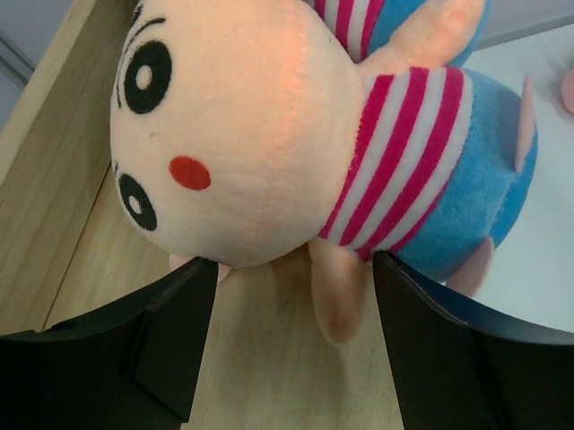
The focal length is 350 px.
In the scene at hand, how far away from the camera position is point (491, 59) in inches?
29.23

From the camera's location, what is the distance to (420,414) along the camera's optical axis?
0.094 m

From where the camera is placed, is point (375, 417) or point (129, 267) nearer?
point (375, 417)

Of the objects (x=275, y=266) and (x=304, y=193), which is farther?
(x=275, y=266)

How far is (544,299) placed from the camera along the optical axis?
22.67 inches

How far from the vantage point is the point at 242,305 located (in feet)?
0.568

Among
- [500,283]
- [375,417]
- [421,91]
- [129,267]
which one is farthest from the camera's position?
[500,283]

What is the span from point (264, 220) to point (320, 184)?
0.074 ft

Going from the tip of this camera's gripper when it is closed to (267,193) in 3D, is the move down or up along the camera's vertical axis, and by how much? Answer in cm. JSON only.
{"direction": "up", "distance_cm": 2.6}

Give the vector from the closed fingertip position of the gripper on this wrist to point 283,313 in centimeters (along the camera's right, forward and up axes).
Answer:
(-0.5, 2.2, -2.9)

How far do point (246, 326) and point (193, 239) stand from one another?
0.207 ft

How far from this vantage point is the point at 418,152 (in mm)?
113

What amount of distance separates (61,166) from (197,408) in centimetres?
13.2

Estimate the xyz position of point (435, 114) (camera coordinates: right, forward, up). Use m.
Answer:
(0.046, 0.111, 0.032)

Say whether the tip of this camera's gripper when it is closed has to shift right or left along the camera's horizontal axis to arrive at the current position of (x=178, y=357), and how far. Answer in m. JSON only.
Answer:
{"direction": "left", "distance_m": 0.034}

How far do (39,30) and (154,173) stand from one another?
20.52 inches

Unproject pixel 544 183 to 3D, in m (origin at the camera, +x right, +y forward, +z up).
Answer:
(0.470, 0.643, 0.060)

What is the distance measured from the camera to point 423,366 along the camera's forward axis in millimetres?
91

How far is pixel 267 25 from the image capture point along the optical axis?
99mm

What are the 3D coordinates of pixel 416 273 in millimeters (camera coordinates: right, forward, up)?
(40, 111, -19)

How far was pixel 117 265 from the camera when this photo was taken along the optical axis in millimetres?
182

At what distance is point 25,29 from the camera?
1.530 feet

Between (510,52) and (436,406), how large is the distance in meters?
0.890

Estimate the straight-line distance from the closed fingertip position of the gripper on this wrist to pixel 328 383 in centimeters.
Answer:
6.2

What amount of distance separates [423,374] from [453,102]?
0.267ft

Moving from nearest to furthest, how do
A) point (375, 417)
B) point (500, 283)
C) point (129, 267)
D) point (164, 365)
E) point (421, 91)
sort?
point (164, 365), point (421, 91), point (375, 417), point (129, 267), point (500, 283)

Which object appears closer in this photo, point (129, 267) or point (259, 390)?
point (259, 390)
